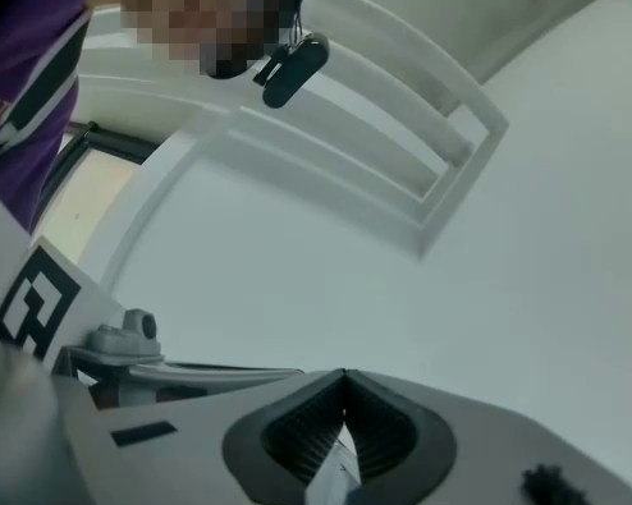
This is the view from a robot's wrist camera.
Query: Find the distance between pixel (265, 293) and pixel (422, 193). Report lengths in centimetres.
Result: 88.4
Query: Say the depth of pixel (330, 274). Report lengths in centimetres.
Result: 58.5
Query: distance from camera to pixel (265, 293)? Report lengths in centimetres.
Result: 50.8
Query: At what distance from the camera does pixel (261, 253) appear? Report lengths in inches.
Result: 21.5
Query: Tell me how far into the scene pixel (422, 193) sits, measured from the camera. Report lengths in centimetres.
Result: 88.5
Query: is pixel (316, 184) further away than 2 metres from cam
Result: no
